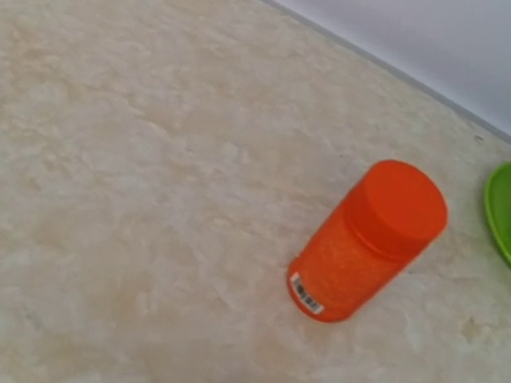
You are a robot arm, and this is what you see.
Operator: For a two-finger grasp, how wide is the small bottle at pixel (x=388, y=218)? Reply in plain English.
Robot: For the small bottle at pixel (x=388, y=218), the width is 4.8 cm.
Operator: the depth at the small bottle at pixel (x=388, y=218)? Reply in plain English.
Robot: The small bottle at pixel (x=388, y=218) is at a depth of 28.8 cm.
